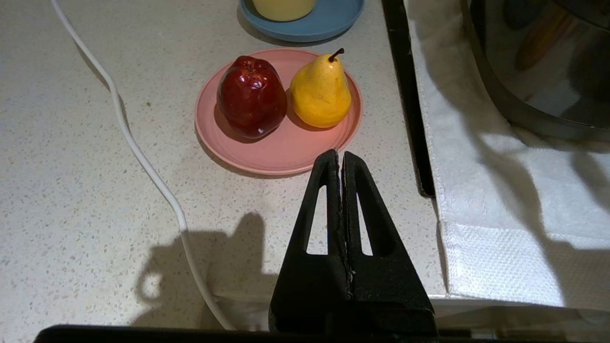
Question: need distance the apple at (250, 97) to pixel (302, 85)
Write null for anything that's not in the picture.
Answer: 5.8 centimeters

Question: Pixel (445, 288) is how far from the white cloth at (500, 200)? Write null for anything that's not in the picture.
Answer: 11.3 centimeters

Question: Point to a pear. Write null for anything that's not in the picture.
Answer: (320, 93)

